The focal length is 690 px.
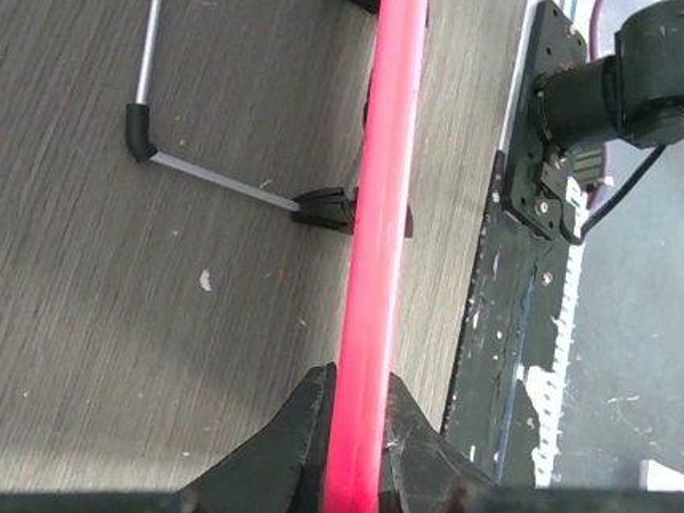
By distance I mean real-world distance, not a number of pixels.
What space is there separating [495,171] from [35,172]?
1.079 ft

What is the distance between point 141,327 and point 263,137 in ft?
0.405

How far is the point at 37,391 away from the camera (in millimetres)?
280

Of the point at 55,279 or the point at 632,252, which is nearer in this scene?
the point at 55,279

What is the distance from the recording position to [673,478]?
0.622 metres

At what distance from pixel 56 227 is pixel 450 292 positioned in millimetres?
260

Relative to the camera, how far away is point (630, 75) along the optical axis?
1.535 feet

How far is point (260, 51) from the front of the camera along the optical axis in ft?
1.251

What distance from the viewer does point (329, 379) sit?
13.3 cm

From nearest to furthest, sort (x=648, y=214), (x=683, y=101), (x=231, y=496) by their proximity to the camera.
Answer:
(x=231, y=496), (x=683, y=101), (x=648, y=214)

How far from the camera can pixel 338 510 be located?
0.276ft

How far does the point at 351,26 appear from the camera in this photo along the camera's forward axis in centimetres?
43.1

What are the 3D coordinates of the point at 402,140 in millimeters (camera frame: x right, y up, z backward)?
(9, 16, -97)

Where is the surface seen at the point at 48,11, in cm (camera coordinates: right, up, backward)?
(-12.6, 10.5, -30.6)

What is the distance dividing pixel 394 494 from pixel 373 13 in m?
0.407

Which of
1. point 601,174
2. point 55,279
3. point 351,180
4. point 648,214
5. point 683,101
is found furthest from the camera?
point 648,214

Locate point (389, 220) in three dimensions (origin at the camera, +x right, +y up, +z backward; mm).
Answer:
(7, 5, -94)

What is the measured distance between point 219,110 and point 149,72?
0.131ft

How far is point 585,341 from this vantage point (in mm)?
571

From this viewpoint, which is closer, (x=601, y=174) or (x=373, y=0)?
(x=373, y=0)

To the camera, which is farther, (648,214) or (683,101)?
(648,214)

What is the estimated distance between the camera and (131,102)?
1.070 ft
